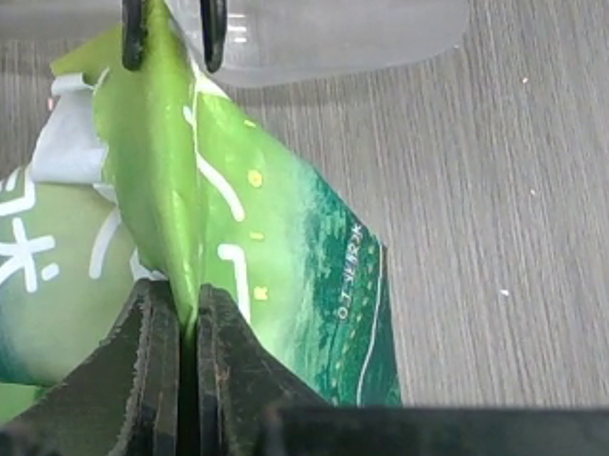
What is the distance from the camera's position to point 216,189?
16.3 cm

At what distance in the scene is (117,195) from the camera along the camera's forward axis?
0.147m

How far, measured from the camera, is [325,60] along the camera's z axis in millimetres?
343

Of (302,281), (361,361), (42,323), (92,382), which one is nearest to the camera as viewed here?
(92,382)

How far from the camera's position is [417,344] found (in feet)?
1.078

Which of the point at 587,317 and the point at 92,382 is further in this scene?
the point at 587,317

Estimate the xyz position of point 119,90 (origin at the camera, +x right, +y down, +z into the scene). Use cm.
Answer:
(-3.6, -2.7, 14.4)

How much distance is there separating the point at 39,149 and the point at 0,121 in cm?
15.7

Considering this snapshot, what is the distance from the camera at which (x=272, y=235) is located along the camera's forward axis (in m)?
0.175

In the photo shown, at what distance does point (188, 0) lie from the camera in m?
0.328

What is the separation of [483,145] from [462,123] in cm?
1.4

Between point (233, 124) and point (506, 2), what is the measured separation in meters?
0.253

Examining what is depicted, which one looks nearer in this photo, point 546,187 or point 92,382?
point 92,382

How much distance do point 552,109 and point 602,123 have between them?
26 millimetres

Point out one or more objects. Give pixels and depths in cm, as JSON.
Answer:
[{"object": "clip", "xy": [315, 6], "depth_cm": 34.6}]

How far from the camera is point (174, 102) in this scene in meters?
0.134

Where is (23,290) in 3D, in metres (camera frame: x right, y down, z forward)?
(-0.063, 0.014, 0.162)

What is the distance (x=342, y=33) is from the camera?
13.70 inches
